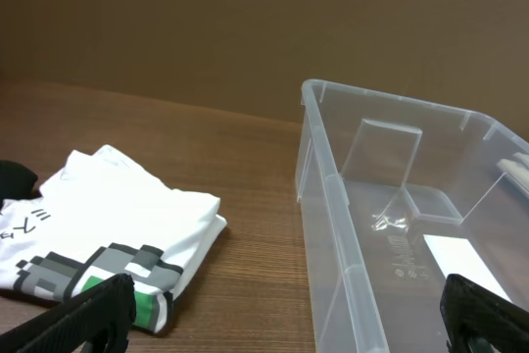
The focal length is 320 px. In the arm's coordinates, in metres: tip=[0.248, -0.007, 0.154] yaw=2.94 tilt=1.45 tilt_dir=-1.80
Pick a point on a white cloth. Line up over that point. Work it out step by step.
White cloth: at (110, 225)
Going straight down, the gripper lands: below the picture
Offset right in the picture ≈ -0.130 m
Offset up in the picture ≈ 0.141 m
Picture right, in the arm's axes = (cos(yaw), sin(yaw)) = (cos(2.94), sin(2.94)) = (-0.980, 0.200)
Picture up, in the arm's axes = (-sin(yaw), cos(yaw)) = (-0.200, -0.980)
Move = offset right * picture right + offset up * picture up = -0.130 * (-0.980, 0.200) + 0.141 * (-0.200, -0.980) = (0.099, -0.164) m
Goal = tip + move = (0.248, -0.007) + (0.099, -0.164) = (0.347, -0.171) m
Length of the move = sqrt(0.099^2 + (-0.164)^2) = 0.192 m
Lined up before moving (within 0.02 m)? 0.192 >= 0.02, so no
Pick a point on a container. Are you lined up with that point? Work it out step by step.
Container: at (434, 197)
Going straight down, the gripper lands: below the picture
Offset right in the picture ≈ 0.256 m
Offset up in the picture ≈ 0.328 m
Picture right, in the arm's axes = (cos(yaw), sin(yaw)) = (cos(2.94), sin(2.94)) = (-0.980, 0.200)
Picture up, in the arm's axes = (-sin(yaw), cos(yaw)) = (-0.200, -0.980)
Move = offset right * picture right + offset up * picture up = 0.256 * (-0.980, 0.200) + 0.328 * (-0.200, -0.980) = (-0.316, -0.270) m
Goal = tip + move = (0.248, -0.007) + (-0.316, -0.270) = (-0.068, -0.277) m
Length of the move = sqrt((-0.316)^2 + (-0.270)^2) = 0.416 m
Lined up (within 0.02 m)? 0.416 >= 0.02, so no
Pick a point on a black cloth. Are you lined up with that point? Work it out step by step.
Black cloth: at (6, 179)
Going straight down, the gripper lands: below the picture
Offset right in the picture ≈ -0.243 m
Offset up in the picture ≈ 0.182 m
Picture right, in the arm's axes = (cos(yaw), sin(yaw)) = (cos(2.94), sin(2.94)) = (-0.980, 0.200)
Picture up, in the arm's axes = (-sin(yaw), cos(yaw)) = (-0.200, -0.980)
Move = offset right * picture right + offset up * picture up = -0.243 * (-0.980, 0.200) + 0.182 * (-0.200, -0.980) = (0.202, -0.227) m
Goal = tip + move = (0.248, -0.007) + (0.202, -0.227) = (0.450, -0.234) m
Length of the move = sqrt(0.202^2 + (-0.227)^2) = 0.304 m
Lined up (within 0.02 m)? 0.304 >= 0.02, so no
